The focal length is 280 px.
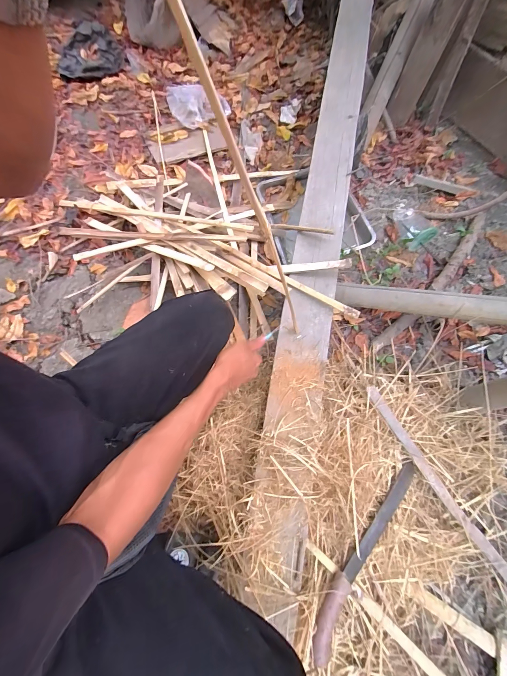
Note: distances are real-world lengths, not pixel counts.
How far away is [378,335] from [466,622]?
0.642 meters

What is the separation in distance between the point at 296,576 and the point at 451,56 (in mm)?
1519

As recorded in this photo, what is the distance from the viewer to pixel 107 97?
1190mm

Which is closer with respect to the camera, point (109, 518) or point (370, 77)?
point (109, 518)

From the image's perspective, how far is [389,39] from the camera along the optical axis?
1.042m

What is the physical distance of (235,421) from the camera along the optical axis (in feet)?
2.052

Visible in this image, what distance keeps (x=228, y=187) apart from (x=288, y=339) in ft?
2.323

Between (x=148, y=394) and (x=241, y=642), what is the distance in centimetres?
33.6

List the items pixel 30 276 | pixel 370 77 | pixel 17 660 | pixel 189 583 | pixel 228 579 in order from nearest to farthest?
pixel 17 660, pixel 189 583, pixel 228 579, pixel 30 276, pixel 370 77

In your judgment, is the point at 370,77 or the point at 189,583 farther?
the point at 370,77

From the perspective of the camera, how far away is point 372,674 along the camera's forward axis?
1.747 feet

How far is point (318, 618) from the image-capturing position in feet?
1.644

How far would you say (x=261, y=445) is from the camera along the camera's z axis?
0.543 m

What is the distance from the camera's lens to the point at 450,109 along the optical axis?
1.040 metres

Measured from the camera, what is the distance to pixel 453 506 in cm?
63.0

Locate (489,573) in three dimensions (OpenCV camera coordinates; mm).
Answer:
(507, 505, 607)

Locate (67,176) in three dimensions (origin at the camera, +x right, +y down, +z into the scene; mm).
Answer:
(-667, -579, 1014)

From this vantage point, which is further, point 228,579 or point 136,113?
point 136,113

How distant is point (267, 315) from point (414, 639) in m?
0.764

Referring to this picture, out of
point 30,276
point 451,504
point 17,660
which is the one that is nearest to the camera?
point 17,660

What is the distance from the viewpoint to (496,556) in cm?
60.4

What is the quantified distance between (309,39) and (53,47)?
1.183 meters

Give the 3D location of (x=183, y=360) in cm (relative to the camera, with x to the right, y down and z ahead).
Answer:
(-11.5, 3.7, 46.2)
